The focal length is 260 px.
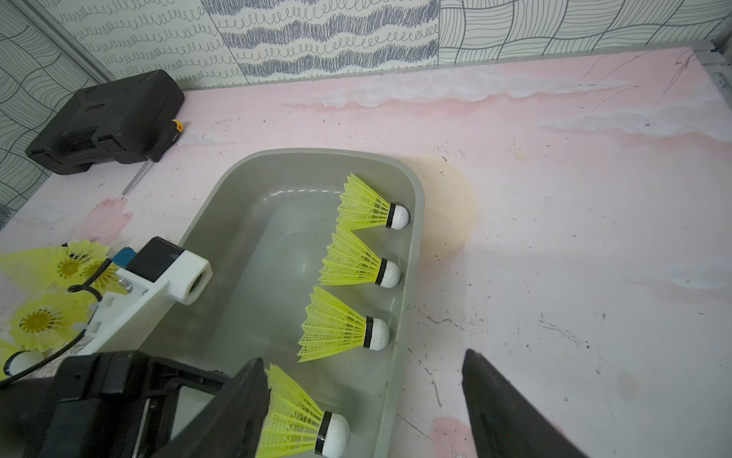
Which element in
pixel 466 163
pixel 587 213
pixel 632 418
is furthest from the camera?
pixel 466 163

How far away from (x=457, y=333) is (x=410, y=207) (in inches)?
4.95

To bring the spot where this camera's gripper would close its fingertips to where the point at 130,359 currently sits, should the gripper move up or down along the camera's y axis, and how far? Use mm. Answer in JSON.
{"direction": "down", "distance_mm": 18}

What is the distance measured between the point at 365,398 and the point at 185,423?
0.181 m

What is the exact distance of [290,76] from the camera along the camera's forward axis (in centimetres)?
54.4

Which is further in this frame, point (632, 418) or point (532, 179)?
point (532, 179)

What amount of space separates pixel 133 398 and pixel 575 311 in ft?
1.095

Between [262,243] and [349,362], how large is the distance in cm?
17.9

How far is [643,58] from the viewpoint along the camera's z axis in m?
0.354

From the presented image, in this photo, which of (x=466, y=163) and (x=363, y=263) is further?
(x=466, y=163)

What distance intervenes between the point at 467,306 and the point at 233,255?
0.932 ft

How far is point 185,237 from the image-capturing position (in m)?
0.285

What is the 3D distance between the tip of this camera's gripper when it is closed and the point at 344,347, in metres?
0.140

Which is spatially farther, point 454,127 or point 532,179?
point 454,127

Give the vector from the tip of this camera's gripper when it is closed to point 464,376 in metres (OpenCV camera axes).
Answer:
(0.038, 0.003, 0.001)

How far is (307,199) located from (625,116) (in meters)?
0.414

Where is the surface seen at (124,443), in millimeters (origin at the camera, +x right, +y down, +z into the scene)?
(-127, 109, 136)

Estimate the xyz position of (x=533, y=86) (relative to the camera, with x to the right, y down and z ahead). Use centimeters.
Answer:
(25.0, -18.7, 37.2)

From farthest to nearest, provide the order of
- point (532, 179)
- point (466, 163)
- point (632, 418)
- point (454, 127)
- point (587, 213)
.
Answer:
point (454, 127), point (466, 163), point (532, 179), point (587, 213), point (632, 418)

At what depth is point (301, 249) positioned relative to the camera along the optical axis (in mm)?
318

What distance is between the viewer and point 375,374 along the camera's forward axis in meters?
0.236

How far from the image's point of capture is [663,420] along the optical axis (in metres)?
0.187

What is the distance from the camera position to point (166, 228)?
389mm

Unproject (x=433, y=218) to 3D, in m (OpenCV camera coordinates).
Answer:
(0.084, -0.007, 0.304)

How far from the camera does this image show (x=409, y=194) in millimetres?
272

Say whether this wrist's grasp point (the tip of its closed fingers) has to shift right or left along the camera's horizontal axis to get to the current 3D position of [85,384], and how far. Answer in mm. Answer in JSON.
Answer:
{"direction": "left", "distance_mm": 141}

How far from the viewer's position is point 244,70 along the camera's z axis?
554 millimetres
